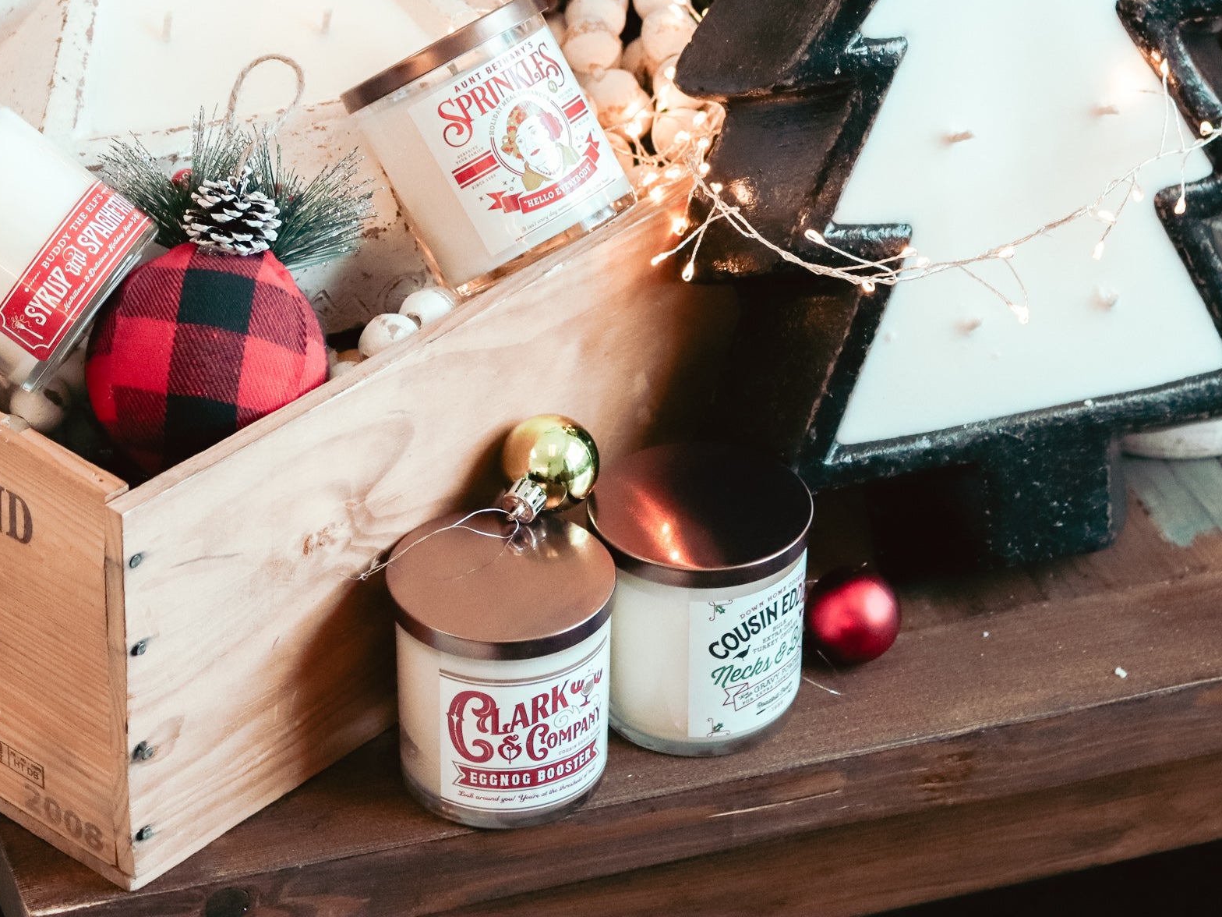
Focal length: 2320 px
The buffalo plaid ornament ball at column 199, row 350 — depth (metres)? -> 0.855 metres
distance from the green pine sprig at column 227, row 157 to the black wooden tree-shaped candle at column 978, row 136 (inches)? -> 11.9 inches
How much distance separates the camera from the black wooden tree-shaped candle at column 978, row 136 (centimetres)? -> 93.3 centimetres
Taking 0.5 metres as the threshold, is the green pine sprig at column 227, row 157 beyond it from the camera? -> Yes
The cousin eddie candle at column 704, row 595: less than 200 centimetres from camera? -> Yes
